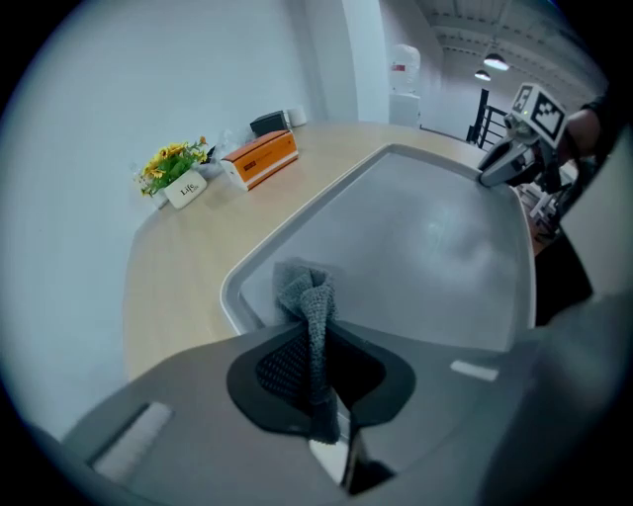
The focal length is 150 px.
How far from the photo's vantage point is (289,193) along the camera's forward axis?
0.251m

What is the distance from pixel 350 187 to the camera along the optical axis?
204mm

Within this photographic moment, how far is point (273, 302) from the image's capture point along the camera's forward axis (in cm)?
13.0

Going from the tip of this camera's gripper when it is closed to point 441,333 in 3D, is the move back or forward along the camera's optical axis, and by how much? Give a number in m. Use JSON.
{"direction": "back", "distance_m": 0.022}

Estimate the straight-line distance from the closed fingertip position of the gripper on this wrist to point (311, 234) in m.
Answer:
0.092

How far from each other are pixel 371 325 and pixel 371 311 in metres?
0.011

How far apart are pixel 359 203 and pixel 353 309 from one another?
131mm

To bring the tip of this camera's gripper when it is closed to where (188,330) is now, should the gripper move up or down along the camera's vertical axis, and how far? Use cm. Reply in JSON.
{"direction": "down", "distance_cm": 4.6}

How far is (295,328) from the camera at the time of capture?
0.290 ft

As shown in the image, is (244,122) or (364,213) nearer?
(364,213)

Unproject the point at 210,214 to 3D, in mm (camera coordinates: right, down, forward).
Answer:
(-228, -75, 274)

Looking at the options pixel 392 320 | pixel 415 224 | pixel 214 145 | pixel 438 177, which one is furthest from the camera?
pixel 214 145

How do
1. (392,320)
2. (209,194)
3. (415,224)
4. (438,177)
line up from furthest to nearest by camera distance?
(209,194) > (438,177) > (415,224) > (392,320)

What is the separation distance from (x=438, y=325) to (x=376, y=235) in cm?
10.2

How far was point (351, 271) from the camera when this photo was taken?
134 mm

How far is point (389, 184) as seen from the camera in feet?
0.644

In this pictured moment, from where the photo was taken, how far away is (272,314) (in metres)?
0.125

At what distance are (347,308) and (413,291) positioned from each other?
0.060 metres

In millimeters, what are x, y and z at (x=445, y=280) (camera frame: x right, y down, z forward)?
(118, 28, 110)

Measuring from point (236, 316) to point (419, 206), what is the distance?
9.37 inches

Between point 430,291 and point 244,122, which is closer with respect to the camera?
point 430,291

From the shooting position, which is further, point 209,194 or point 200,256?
point 209,194

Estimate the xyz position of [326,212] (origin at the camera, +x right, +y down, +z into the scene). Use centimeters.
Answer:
(1.2, -4.6, 18.2)

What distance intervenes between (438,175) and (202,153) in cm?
58.7

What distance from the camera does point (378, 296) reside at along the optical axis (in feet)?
0.383

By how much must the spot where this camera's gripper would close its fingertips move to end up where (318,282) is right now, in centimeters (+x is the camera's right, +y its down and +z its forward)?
(-0.6, -2.6, 1.3)

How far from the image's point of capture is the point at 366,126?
1.458ft
